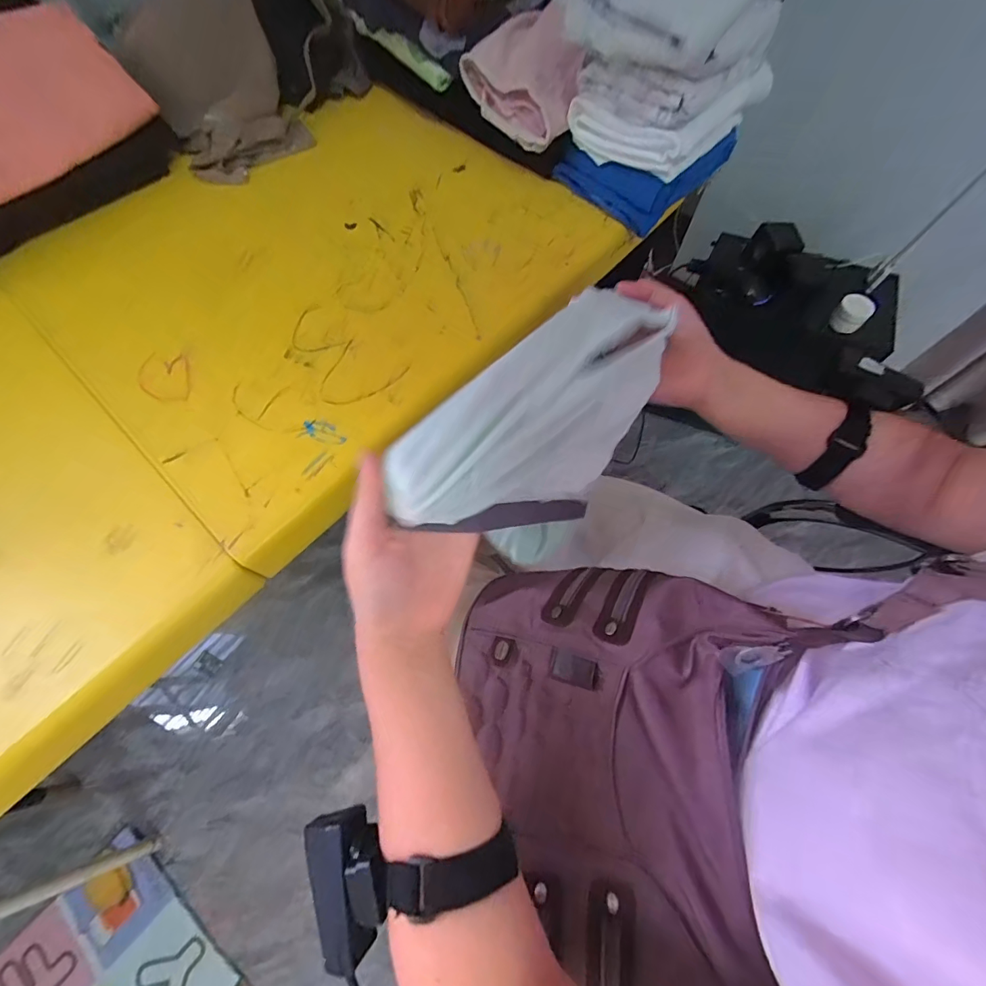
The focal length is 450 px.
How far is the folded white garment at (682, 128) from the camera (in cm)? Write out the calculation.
Endpoints: (574, 95), (768, 94)
Actual span ≈ 17.0 cm
Span in pixels = sqrt((768 - 574)^2 + (95 - 94)^2) = 194 px
Depth = focal length * actual span / span in pixels = 450 * 17.0 / 194 = 39.4 cm
